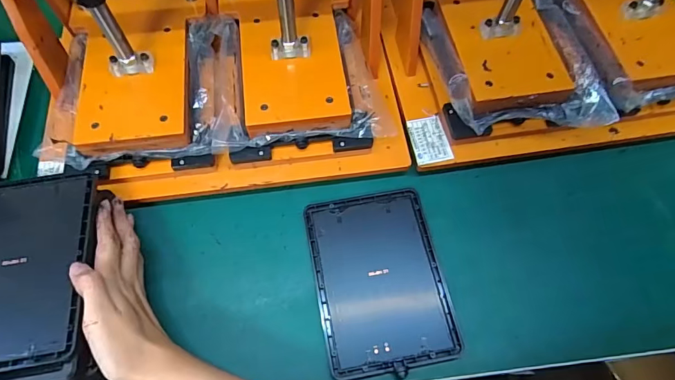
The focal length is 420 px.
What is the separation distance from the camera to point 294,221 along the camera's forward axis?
1.365 ft

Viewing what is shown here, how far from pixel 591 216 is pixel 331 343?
29.5 cm

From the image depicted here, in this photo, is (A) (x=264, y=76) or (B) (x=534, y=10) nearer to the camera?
(A) (x=264, y=76)

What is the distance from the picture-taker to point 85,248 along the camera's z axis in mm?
337

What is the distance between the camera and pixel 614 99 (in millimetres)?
422

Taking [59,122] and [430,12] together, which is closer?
[59,122]

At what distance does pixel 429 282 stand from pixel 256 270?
16.6 cm

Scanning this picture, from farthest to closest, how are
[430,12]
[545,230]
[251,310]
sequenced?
1. [430,12]
2. [545,230]
3. [251,310]

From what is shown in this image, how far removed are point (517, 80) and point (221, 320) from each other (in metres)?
0.372

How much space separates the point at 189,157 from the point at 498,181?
32.2 cm

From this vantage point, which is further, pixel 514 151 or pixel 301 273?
pixel 514 151

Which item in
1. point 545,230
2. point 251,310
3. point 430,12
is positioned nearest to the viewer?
point 251,310

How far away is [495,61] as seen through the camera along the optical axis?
43.7cm

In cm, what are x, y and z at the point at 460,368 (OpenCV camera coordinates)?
(10.7, 15.6, 36.7)

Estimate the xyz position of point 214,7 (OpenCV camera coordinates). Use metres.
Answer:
(-0.137, -0.201, 0.457)

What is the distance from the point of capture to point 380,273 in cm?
39.6

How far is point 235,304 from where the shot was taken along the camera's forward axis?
1.275 ft

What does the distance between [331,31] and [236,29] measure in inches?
3.97

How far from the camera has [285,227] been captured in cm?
41.6

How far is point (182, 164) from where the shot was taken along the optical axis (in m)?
0.404

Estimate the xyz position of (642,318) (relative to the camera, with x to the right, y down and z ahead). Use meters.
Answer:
(0.290, 0.122, 0.404)

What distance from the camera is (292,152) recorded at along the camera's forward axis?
419mm

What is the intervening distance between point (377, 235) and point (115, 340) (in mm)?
240
